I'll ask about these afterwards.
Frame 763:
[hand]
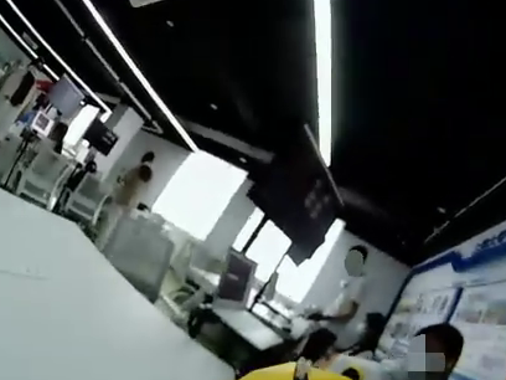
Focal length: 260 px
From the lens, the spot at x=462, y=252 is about 2.3 m away.
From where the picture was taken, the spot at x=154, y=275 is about 1.5 m away.
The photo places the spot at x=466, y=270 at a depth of 1.9 m.
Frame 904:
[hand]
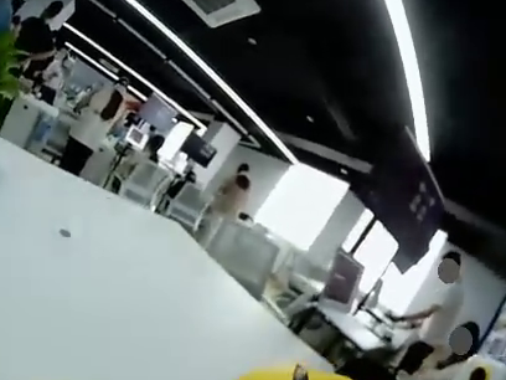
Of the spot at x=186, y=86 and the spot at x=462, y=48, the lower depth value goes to the spot at x=462, y=48.
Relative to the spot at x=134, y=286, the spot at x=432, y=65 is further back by 1.1 m.
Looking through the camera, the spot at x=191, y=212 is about 3.3 m away.
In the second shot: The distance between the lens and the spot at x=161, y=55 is 4.3 m.
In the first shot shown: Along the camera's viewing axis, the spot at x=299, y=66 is 2.3 m out.
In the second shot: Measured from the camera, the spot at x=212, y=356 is 0.4 m away.
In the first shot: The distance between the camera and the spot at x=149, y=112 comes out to 5.4 m.
